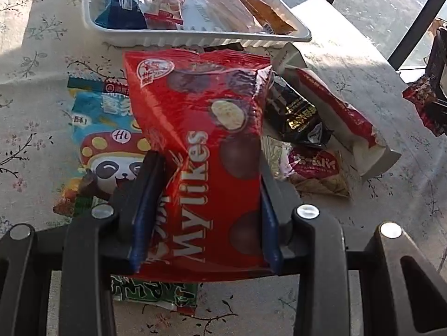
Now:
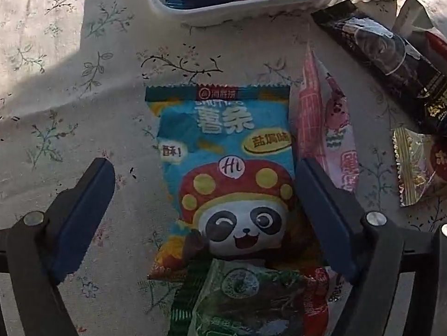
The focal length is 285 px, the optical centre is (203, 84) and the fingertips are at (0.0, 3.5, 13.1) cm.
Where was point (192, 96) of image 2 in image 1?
[100, 88]
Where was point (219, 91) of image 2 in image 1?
[120, 88]
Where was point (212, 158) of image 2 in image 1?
[107, 129]
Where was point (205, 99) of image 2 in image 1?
[109, 92]
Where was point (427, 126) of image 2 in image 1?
[288, 136]
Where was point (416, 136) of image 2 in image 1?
[278, 143]
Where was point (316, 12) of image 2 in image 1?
[209, 47]
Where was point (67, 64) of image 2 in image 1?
[10, 55]
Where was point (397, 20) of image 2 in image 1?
[276, 60]
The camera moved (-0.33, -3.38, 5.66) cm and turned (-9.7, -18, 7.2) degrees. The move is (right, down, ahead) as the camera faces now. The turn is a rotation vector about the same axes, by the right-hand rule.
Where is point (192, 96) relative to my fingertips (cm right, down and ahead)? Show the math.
In image 1: (100, 88)
Lens distortion: small
Corrected for the turn = (100, 88) rotated by (9.7, 18, -7.2) degrees = (191, 47)
Disparity in y = 47 − 96 = -49 px
Pixels from centre = 47 − 84 = -37 px
Depth = (focal length × move down − pixels from centre × move ahead) ÷ disparity = (285 × (-3.38) − (-37) × 5.66) ÷ (-49) = (-963.3 − (-209.42)) ÷ (-49) = -753.88 ÷ (-49) = 15.4 cm
Right of the camera = (x − centre x) × depth ÷ focal length = (192 − 203) × 15.4 ÷ 285 = -0.6 cm
Down from the camera = (y − centre y) × depth ÷ focal length = (96 − 84) × 15.4 ÷ 285 = 0.6 cm
Offset = (right, down, depth) − fingertips = (-0.6, 0.6, 15.4) − (0.0, 3.5, 13.1) = (-0.6, -2.9, 2.3) cm
Would the fingertips close on that exact spot? no
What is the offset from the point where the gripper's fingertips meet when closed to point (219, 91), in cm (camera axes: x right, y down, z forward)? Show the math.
In image 1: (120, 88)
Lens distortion: small
Corrected for the turn = (120, 88) rotated by (9.7, 18, -7.2) degrees = (210, 44)
Disparity in y = 44 − 91 = -47 px
Pixels from centre = 44 − 84 = -40 px
Depth = (focal length × move down − pixels from centre × move ahead) ÷ disparity = (285 × (-3.38) − (-40) × 5.66) ÷ (-47) = (-963.3 − (-226.4)) ÷ (-47) = -736.9 ÷ (-47) = 15.7 cm
Right of the camera = (x − centre x) × depth ÷ focal length = (219 − 203) × 15.7 ÷ 285 = 0.9 cm
Down from the camera = (y − centre y) × depth ÷ focal length = (91 − 84) × 15.7 ÷ 285 = 0.4 cm
Offset = (right, down, depth) − fingertips = (0.9, 0.4, 15.7) − (0.0, 3.5, 13.1) = (0.9, -3.1, 2.6) cm
Would the fingertips close on that exact spot? no
